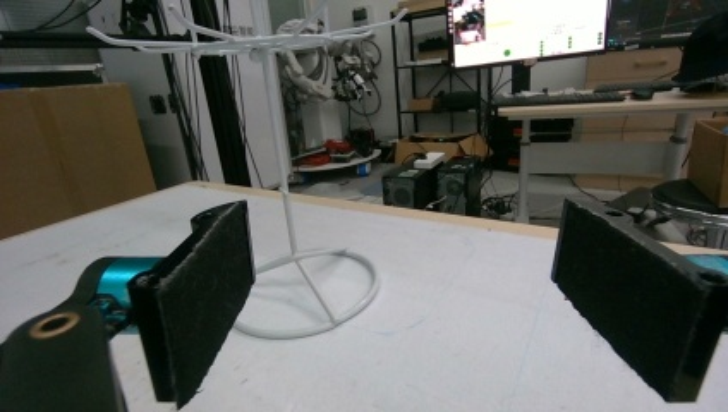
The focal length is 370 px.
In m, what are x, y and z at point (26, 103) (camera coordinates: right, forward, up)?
(-1.436, 1.583, 0.442)

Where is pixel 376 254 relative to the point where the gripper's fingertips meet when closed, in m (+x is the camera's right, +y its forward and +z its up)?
(0.006, 0.271, -0.041)

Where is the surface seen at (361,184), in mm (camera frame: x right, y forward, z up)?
(-7, 2826, 171)

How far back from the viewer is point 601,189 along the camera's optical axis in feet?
7.163

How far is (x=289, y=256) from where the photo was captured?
1.275ft

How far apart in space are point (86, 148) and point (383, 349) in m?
2.078

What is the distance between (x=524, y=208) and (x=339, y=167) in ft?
5.307

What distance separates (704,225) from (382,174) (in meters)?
2.274

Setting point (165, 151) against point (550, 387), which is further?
point (165, 151)

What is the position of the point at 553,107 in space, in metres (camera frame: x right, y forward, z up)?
(0.655, 1.269, 0.342)

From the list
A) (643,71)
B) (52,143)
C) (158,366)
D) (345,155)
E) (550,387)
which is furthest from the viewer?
(345,155)

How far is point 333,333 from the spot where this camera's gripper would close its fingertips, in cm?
18.6

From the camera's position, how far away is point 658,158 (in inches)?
61.88

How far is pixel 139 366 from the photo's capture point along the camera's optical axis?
260 mm

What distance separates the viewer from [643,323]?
0.067m

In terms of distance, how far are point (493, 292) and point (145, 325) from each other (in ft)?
0.926

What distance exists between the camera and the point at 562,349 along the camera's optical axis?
23.6 centimetres

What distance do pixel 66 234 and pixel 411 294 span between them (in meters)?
0.528

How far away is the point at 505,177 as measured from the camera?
263.4 centimetres

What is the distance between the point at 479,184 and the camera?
191.6 cm

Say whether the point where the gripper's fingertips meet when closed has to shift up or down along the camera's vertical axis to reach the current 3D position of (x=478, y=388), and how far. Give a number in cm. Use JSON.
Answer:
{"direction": "down", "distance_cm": 9.7}

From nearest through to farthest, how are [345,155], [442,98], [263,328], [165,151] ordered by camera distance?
[263,328] < [165,151] < [442,98] < [345,155]

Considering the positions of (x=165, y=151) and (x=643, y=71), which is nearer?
(x=643, y=71)

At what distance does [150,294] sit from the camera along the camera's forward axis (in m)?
0.061

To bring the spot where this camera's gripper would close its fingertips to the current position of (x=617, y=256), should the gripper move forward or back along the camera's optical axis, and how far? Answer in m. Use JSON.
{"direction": "back", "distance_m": 0.039}

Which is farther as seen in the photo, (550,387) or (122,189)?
(122,189)

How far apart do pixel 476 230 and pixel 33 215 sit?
2.018m
